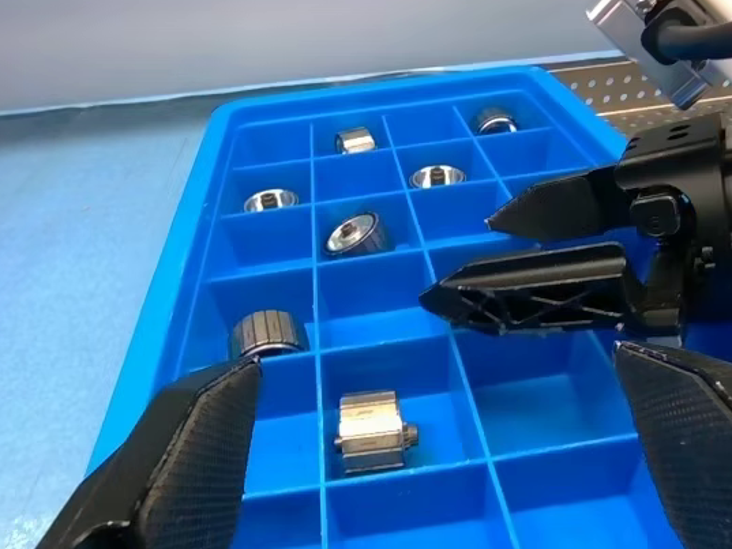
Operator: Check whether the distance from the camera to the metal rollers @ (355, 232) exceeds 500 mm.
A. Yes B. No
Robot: B
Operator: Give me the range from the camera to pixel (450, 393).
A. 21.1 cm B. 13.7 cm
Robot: A
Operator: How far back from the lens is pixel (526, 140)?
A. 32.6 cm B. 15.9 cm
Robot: A
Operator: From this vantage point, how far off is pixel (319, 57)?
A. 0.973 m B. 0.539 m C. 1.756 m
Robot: B
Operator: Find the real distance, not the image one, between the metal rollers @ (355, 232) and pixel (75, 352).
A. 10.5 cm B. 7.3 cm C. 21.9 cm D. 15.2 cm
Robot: D
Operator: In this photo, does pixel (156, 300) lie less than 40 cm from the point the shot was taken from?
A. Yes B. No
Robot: A
